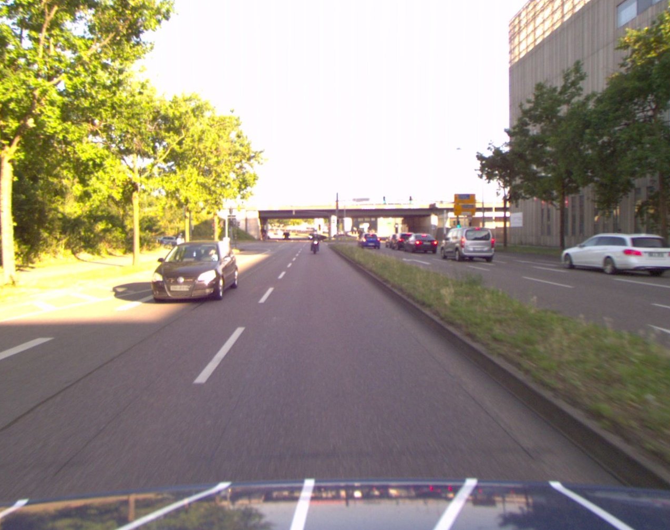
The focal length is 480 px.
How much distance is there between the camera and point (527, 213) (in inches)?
2160

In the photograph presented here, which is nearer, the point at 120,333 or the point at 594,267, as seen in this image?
the point at 120,333

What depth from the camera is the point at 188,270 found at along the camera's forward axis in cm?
1100

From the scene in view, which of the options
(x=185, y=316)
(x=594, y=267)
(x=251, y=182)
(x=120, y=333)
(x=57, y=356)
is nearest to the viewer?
(x=57, y=356)

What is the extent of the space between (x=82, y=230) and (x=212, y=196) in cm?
907

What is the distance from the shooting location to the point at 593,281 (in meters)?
15.7

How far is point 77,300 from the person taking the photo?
12980 mm

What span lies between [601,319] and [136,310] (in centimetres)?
965

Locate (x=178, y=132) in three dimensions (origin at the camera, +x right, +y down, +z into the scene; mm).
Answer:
(-7999, -6684, 23482)

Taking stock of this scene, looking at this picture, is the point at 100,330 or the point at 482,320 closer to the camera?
the point at 482,320

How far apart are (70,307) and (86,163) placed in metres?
4.88

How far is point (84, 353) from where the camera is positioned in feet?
23.0

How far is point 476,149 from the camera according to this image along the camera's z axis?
133 ft

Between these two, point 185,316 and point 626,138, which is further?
point 626,138

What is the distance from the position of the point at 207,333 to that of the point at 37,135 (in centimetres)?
1051

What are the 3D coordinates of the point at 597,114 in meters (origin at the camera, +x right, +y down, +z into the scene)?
(12.80, -7.45, 23.90)

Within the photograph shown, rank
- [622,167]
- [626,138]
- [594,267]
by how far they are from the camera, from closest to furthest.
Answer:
[594,267]
[626,138]
[622,167]

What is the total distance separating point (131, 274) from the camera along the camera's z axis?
752 inches

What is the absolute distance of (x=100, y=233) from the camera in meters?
33.0

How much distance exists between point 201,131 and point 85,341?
17.2 m

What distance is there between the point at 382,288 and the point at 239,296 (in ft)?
12.6

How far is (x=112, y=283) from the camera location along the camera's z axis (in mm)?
16700

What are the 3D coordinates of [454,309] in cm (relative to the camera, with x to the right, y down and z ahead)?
(203, 75, 846)
